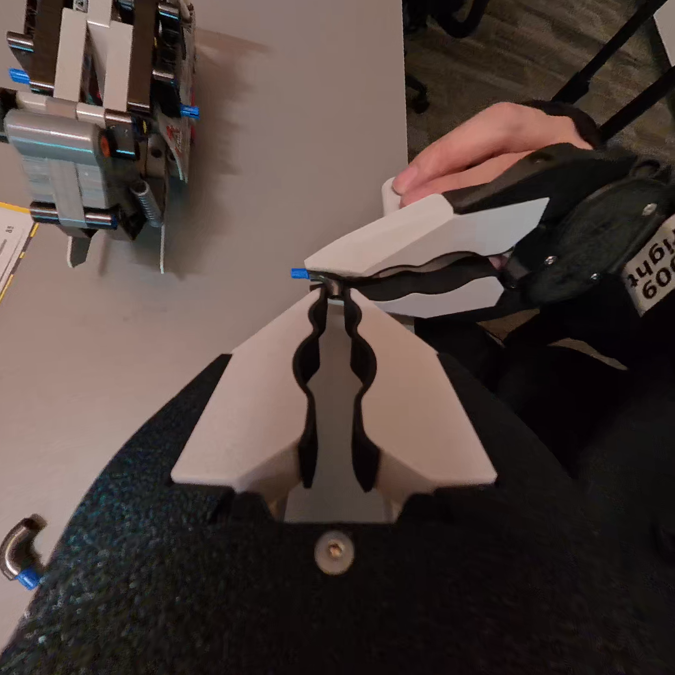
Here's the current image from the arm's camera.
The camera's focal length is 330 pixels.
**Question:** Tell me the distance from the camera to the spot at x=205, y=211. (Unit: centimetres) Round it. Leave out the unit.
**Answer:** 20

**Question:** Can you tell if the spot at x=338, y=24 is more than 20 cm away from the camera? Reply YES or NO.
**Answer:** YES.

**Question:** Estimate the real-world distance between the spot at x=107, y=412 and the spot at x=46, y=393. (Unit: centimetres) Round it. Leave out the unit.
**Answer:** 3

